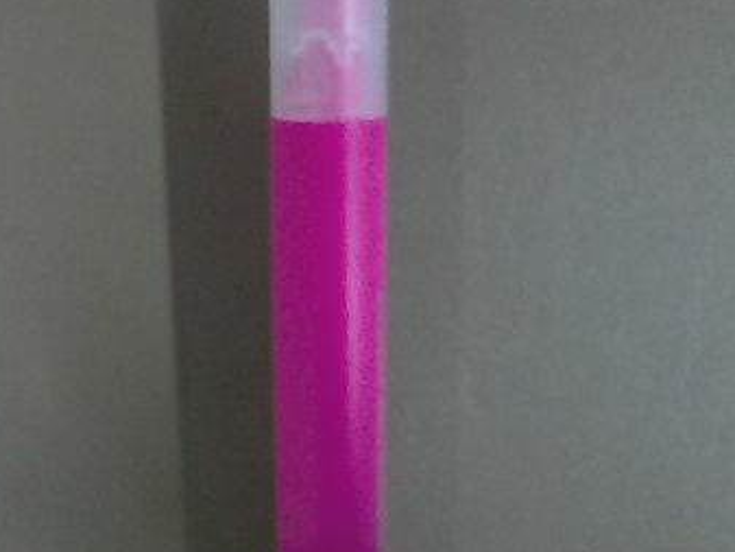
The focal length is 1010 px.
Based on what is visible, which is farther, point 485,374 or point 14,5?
point 485,374

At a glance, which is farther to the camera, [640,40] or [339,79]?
[640,40]

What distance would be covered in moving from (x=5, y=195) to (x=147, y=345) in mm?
31

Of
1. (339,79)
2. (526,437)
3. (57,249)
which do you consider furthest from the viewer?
(526,437)

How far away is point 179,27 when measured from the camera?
144mm

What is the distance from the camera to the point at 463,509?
16.9 centimetres

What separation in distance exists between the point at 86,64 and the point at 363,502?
0.073 metres

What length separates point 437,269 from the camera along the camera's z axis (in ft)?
0.522

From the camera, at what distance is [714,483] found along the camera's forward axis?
0.176 m

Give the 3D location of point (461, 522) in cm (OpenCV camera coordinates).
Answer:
(1.5, 4.0, 16.9)

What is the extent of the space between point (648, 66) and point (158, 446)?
0.312 feet

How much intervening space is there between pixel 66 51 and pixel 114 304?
0.125 feet

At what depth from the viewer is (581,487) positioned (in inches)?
6.76

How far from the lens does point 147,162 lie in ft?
0.482

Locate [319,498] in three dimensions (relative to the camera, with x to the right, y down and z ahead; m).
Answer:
(-0.007, 0.030, 0.138)

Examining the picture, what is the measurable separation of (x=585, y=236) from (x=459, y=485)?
0.146 ft

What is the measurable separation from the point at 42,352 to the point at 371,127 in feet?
0.202

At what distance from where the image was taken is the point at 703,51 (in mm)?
160

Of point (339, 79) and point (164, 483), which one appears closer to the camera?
point (339, 79)

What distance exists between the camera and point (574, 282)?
6.45 inches

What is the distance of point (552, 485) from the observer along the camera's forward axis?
17.1cm

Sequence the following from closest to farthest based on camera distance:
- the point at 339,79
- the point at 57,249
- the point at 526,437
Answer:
the point at 339,79 < the point at 57,249 < the point at 526,437

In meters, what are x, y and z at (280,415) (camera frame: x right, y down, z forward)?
(-0.012, 0.019, 0.139)
